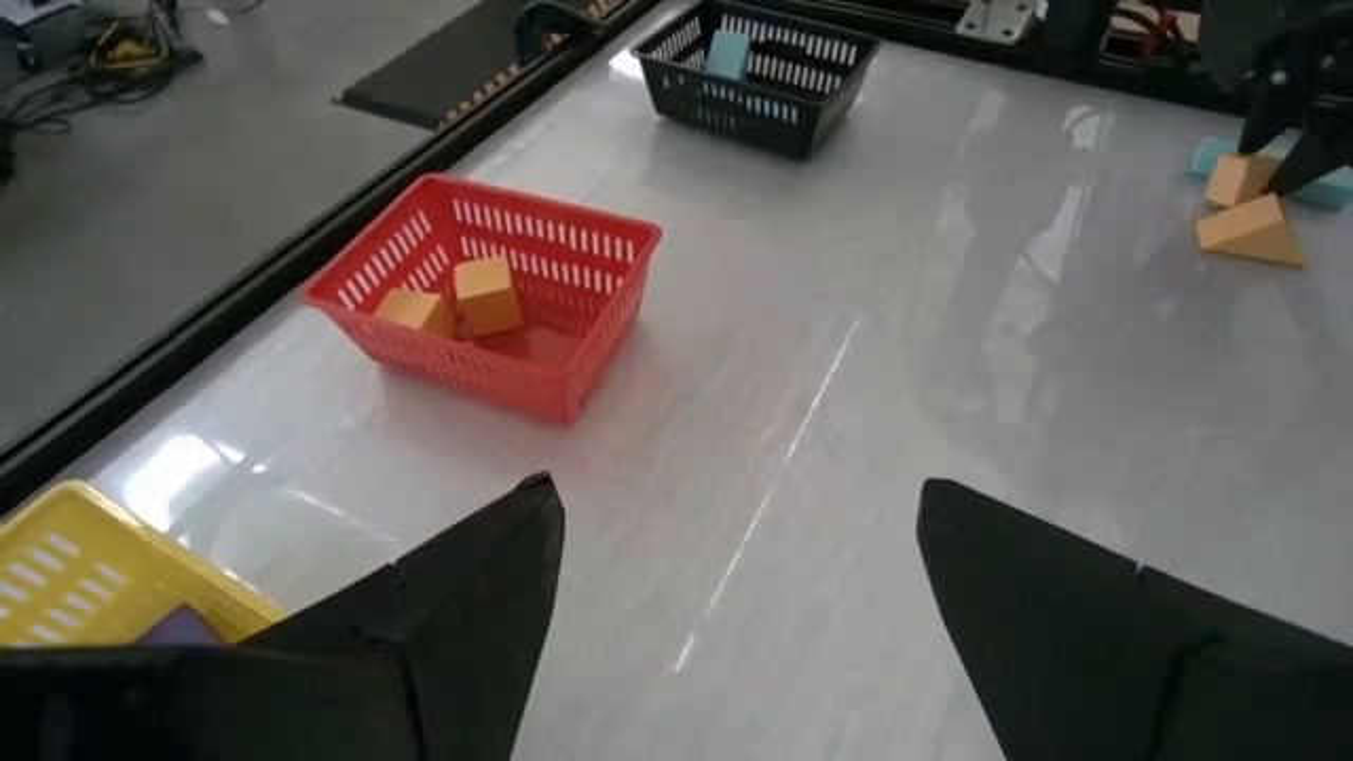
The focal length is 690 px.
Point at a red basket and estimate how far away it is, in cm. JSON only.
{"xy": [576, 250], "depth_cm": 38.1}
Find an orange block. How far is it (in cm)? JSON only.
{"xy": [487, 294], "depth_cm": 37.1}
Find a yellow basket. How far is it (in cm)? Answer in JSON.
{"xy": [100, 573], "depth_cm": 27.8}
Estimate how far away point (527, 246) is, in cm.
39.2
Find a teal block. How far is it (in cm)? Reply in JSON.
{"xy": [730, 49], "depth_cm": 53.3}
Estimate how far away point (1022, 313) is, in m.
0.392
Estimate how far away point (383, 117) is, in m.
2.194
